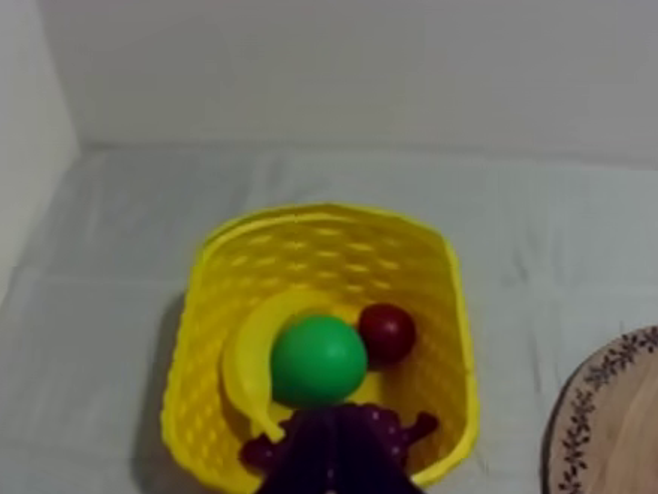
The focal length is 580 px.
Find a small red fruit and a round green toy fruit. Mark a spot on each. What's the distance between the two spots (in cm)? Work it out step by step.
Small red fruit: at (386, 328), depth ≈ 43.7 cm
Round green toy fruit: at (320, 357), depth ≈ 40.2 cm
Gap across the image ≈ 5.3 cm
Depth gap = 43.7 − 40.2 = 3.5 cm
Distance = √(gap across the image² + depth gap²) = √(5.3² + 3.5²) = 6.4 cm
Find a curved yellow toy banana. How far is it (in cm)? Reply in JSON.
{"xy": [289, 304], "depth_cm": 46.3}
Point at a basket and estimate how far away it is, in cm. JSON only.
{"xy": [352, 252], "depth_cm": 46.2}
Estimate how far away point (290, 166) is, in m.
0.64
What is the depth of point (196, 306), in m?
0.39
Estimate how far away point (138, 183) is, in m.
0.62
